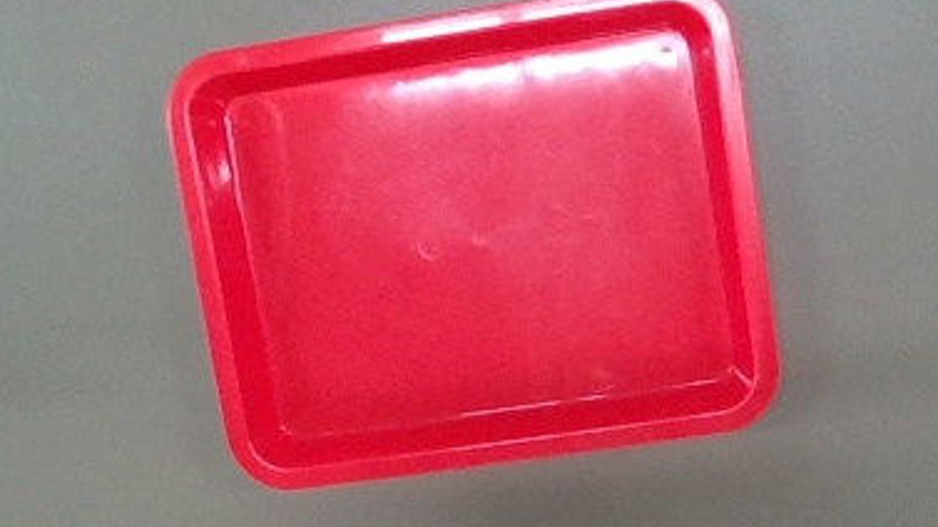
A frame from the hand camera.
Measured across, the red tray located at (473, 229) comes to 334 millimeters.
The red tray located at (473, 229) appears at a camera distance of 590 millimeters.
